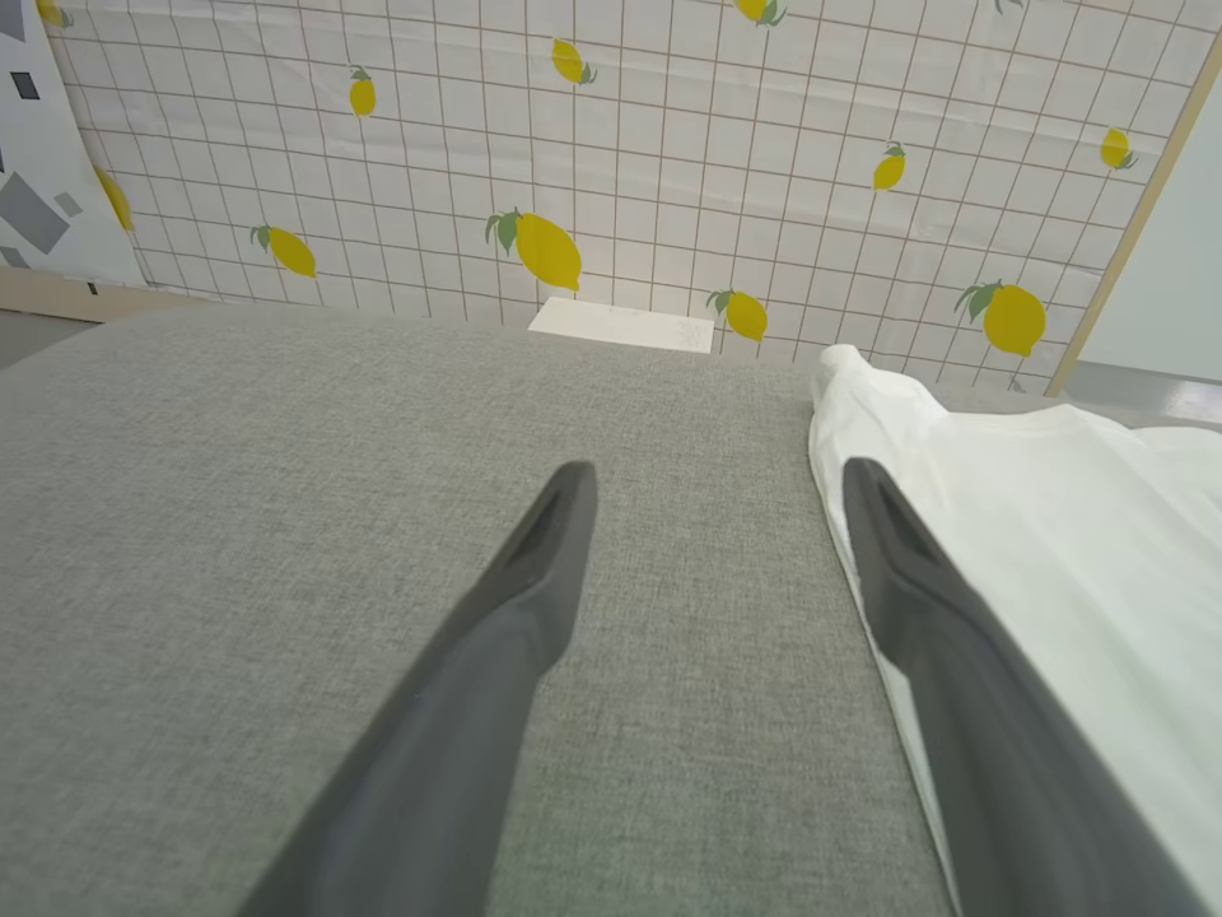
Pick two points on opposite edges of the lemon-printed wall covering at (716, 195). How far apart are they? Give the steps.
Actual span ≈ 118.6 cm
Endpoints: (124, 195), (1139, 195)
Span in pixels = 1139 - 124 = 1015 px
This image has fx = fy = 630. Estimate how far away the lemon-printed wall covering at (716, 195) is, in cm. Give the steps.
Depth = focal length · actual span / span in pixels = 630 · 118.6 / 1015 = 73.6 cm
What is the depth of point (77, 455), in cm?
19.9
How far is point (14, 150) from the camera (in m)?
0.719
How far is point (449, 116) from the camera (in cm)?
67.2
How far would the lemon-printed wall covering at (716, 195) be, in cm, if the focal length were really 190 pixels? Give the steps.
Depth = focal length · actual span / span in pixels = 190 · 118.6 / 1015 = 22.2 cm
